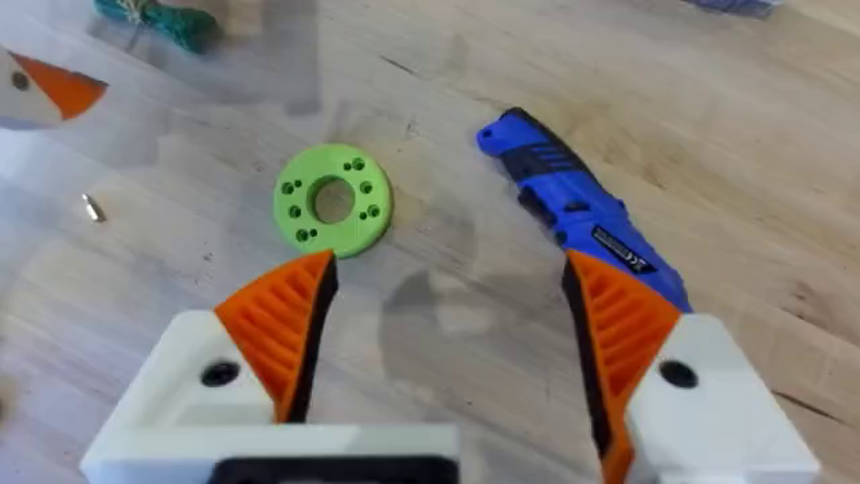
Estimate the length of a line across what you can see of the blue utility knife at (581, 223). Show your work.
Physical size ~ 4.8 cm
Opposite edges: (559, 246), (610, 195)
Size in pixels = sqrt((610 - 559)**2 + (246 - 195)**2) = 72 px
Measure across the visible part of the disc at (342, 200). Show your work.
Physical size ~ 8.8 cm
Opposite edges: (274, 200), (390, 200)
Size in pixels = 390 - 274 = 116 px
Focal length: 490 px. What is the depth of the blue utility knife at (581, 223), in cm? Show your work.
Distance from the camera = focal length * physical size / size in pixels = 490 * 4.8 / 72 = 32.7 cm
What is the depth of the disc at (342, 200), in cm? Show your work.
Distance from the camera = focal length * physical size / size in pixels = 490 * 8.8 / 116 = 37.2 cm
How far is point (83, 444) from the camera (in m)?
0.374
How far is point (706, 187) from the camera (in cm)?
37.6
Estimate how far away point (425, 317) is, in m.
0.375
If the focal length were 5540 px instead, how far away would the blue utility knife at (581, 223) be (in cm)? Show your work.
Distance from the camera = focal length * physical size / size in pixels = 5540 * 4.8 / 72 = 369.3 cm
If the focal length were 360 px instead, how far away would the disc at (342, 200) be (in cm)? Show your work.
Distance from the camera = focal length * physical size / size in pixels = 360 * 8.8 / 116 = 27.3 cm
